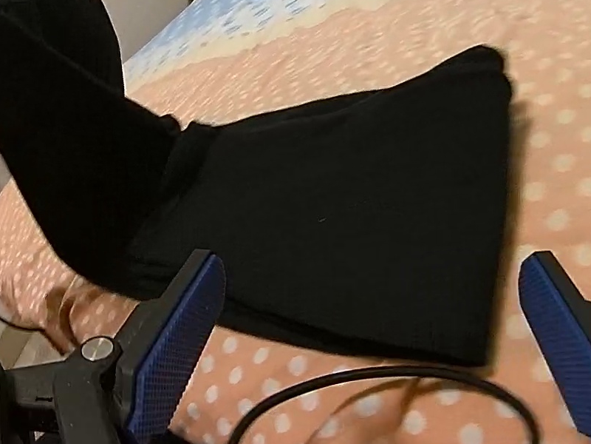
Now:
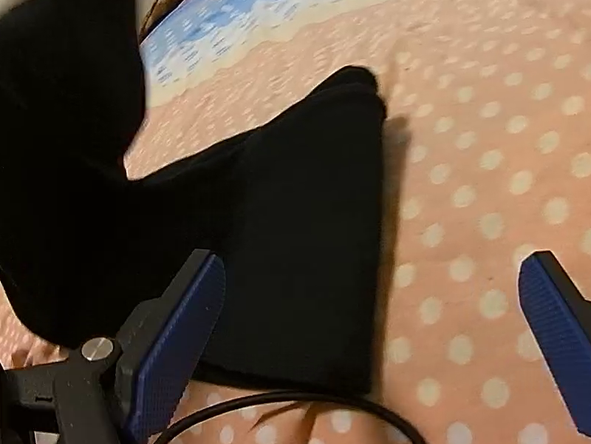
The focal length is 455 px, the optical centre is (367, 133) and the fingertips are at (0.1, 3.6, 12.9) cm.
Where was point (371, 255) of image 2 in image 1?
[496, 232]
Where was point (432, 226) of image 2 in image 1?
[556, 211]
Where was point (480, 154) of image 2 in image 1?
out of view
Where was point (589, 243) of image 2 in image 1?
out of view
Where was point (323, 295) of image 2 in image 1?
[443, 266]
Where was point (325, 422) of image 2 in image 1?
[430, 395]
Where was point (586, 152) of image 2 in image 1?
out of view
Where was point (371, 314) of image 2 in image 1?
[492, 290]
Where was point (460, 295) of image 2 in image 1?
[583, 279]
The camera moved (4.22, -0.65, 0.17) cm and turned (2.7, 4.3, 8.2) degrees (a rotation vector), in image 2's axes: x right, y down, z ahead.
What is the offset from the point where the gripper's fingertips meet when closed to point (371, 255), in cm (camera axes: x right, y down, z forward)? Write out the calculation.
In image 1: (496, 232)
Lens distortion: small
Without the rotation = (496, 232) rotated by (-2.7, -4.3, -8.2) degrees = (475, 236)
Disparity in x = 475 - 371 = 104 px
Pixels from centre = 475 - 367 = 108 px
Depth = (focal length * move right - pixels from centre * move ahead) / disparity = (455 * 4.22 - 108 * 0.17) / 104 = (1920.1 - 18.36) / 104 = 1901.74 / 104 = 18.3 cm
Right of the camera = (x - centre x) * depth / focal length = (371 - 367) * 18.3 / 455 = 0.2 cm
Down from the camera = (y - centre y) * depth / focal length = (255 - 133) * 18.3 / 455 = 4.9 cm
From the fingertips = (right, down, depth) - fingertips = (0.2, 4.9, 18.3) - (0.1, 3.6, 12.9) = (0.1, 1.3, 5.4) cm
If I closed now, would that point be between the fingertips? no
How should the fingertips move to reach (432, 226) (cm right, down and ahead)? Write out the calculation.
In image 1: (556, 211)
Lens distortion: too large to triangulate
Depth by eye ~ 17.1 cm
Right of the camera = (x - centre x) * depth / focal length = (432 - 367) * 17.1 / 455 = 2.4 cm
Down from the camera = (y - centre y) * depth / focal length = (226 - 133) * 17.1 / 455 = 3.5 cm
From the fingertips = (right, down, depth) - fingertips = (2.4, 3.5, 17.1) - (0.1, 3.6, 12.9) = (2.3, -0.1, 4.2) cm
If I closed now, would that point be between the fingertips? no
